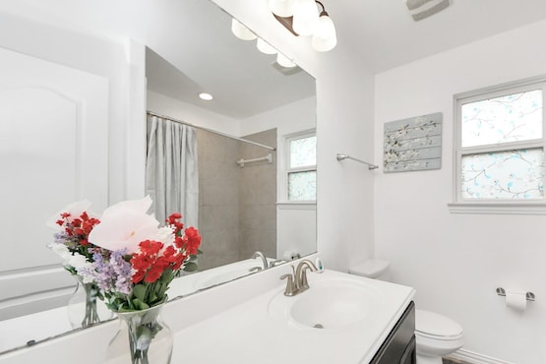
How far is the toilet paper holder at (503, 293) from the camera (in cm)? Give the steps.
Opposite edges: (495, 290), (535, 297)
Real size ≈ 27.5 cm
Apparent size = √((535 - 495)² + (297 - 290)²) = 41 px
Focal length ≈ 240 px
Depth = focal length · real size / apparent size = 240 · 27.5 / 41 = 161.0 cm
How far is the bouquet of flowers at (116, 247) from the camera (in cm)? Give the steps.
Opposite edges: (49, 246), (200, 246)
Real size ≈ 27.5 cm
Apparent size = 200 - 49 = 151 px
Depth = focal length · real size / apparent size = 240 · 27.5 / 151 = 43.7 cm
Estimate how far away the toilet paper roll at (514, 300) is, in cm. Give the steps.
Opposite edges: (505, 300), (527, 300)
Real size ≈ 14.6 cm
Apparent size = 527 - 505 = 22 px
Depth = focal length · real size / apparent size = 240 · 14.6 / 22 = 159.3 cm
